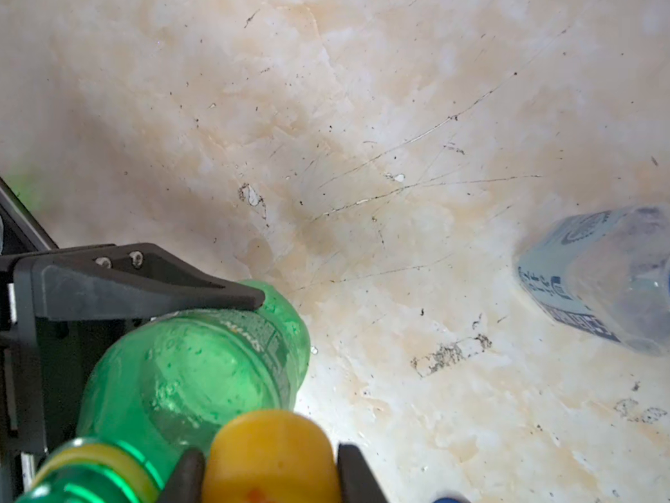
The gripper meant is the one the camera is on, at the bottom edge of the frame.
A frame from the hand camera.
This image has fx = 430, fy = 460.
The yellow cap appears at a camera distance of 0.081 metres.
